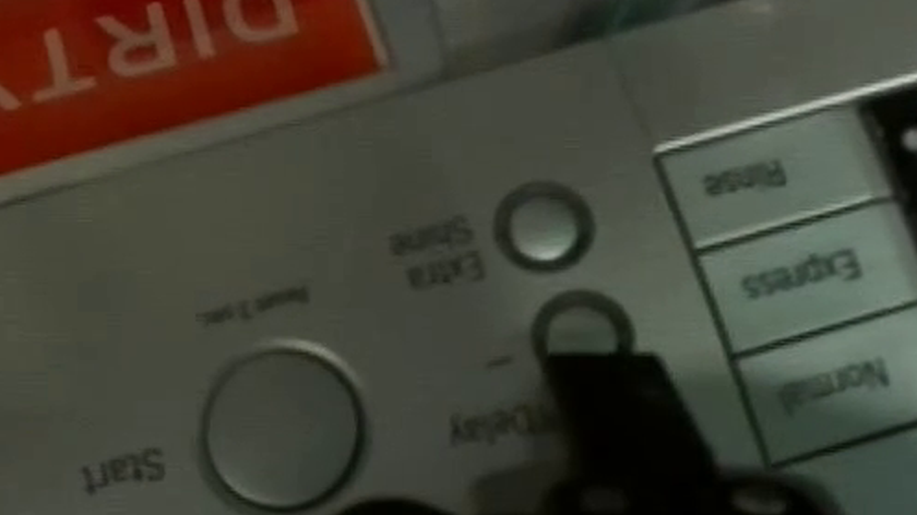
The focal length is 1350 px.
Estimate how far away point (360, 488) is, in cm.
17.4
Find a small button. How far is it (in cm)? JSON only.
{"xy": [545, 227], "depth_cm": 18.4}
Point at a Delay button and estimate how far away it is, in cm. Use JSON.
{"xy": [580, 320], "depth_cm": 18.0}
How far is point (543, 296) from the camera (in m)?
0.181
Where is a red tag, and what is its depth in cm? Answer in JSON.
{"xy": [120, 43], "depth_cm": 20.8}
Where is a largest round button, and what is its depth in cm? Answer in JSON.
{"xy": [285, 427], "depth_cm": 17.8}
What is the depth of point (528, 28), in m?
0.208
